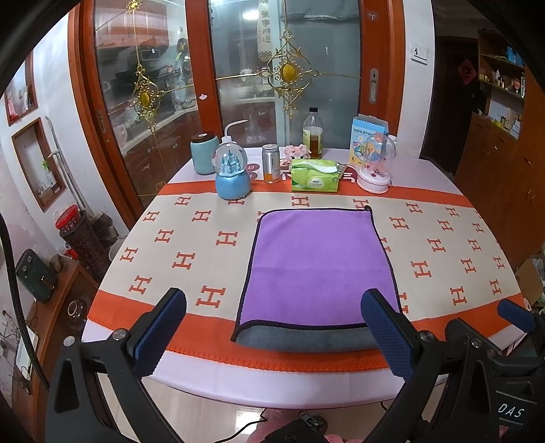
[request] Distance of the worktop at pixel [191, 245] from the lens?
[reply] about 459 millimetres
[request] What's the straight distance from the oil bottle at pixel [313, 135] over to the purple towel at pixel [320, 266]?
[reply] about 502 millimetres
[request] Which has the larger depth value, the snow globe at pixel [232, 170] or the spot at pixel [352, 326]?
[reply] the snow globe at pixel [232, 170]
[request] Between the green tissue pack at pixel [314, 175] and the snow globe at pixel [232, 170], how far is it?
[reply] about 223 millimetres
